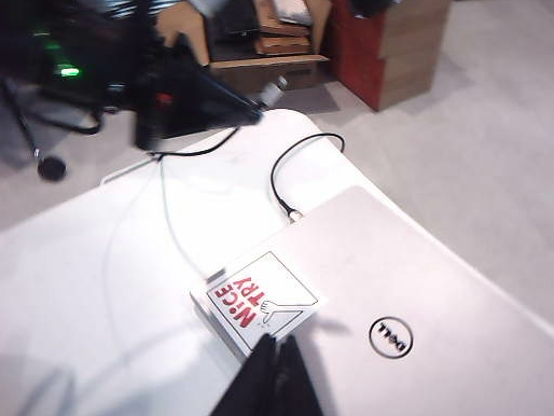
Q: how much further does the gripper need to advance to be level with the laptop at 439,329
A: Estimated 24.8 cm.
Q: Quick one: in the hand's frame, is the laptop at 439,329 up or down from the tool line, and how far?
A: It's 28.5 cm down.
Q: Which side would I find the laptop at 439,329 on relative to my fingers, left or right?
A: Hmm, right.
